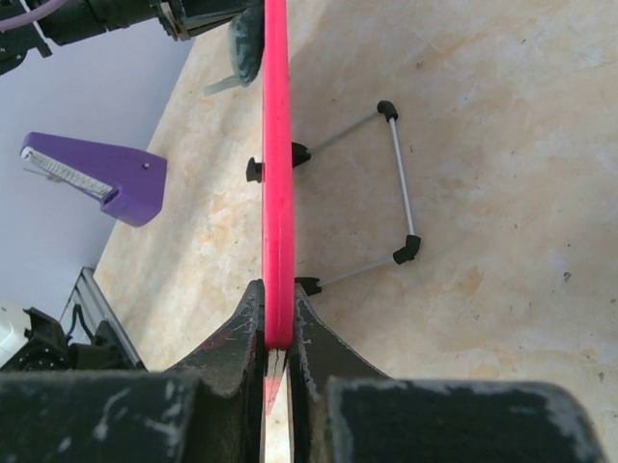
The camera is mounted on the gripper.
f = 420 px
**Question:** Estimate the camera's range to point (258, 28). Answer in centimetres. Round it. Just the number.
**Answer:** 41

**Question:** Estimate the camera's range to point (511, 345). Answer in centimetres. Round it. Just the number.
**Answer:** 26

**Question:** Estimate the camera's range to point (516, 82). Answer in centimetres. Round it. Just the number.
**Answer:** 31

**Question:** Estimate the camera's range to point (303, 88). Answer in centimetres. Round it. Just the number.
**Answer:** 49

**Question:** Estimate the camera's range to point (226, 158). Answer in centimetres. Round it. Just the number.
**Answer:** 56

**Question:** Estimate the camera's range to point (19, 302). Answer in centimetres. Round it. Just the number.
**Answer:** 78

